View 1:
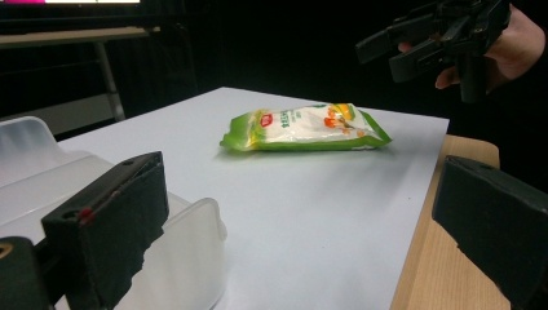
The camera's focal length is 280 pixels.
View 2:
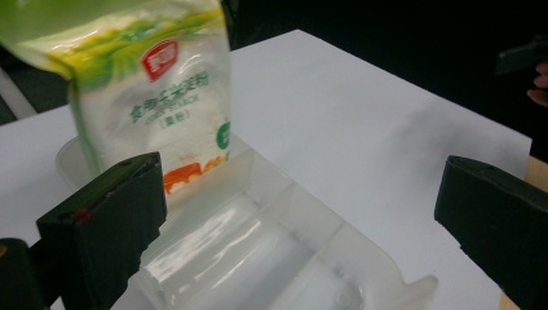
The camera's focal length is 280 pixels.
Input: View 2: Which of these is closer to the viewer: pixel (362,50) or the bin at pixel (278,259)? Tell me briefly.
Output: Should be the bin at pixel (278,259).
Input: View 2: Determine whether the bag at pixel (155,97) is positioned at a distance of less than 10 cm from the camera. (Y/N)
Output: N
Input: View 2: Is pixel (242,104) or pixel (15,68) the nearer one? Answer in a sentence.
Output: Pixel (242,104) is nearer.
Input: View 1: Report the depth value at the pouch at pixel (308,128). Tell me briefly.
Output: About 38.5 cm.
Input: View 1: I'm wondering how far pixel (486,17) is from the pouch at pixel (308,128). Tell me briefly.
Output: Roughly 21.6 cm in a straight line.
